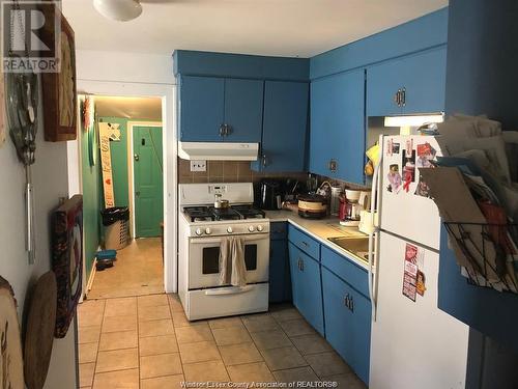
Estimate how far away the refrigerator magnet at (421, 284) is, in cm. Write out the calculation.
Edge pixels: (419, 270), (421, 296)
Actual span: about 12.7 cm
Apparent span = sqrt((421 - 419)^2 + (296 - 270)^2) = 26 px
Focal length: about 450 px
Distance from the camera = focal length * actual span / apparent span = 450 * 12.7 / 26 = 219.8 cm
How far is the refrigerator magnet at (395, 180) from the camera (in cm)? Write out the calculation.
Edge pixels: (395, 163), (394, 193)
Actual span: about 15.3 cm
Apparent span = sqrt((395 - 394)^2 + (193 - 163)^2) = 30 px
Distance from the camera = focal length * actual span / apparent span = 450 * 15.3 / 30 = 229.5 cm
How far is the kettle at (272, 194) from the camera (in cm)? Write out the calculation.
Edge pixels: (270, 179), (270, 210)
Actual span: about 30.3 cm
Apparent span = 210 - 179 = 31 px
Distance from the camera = focal length * actual span / apparent span = 450 * 30.3 / 31 = 439.8 cm
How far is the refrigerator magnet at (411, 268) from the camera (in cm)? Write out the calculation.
Edge pixels: (413, 244), (409, 298)
Actual span: about 26.9 cm
Apparent span = sqrt((413 - 409)^2 + (298 - 244)^2) = 54 px
Distance from the camera = focal length * actual span / apparent span = 450 * 26.9 / 54 = 224.2 cm
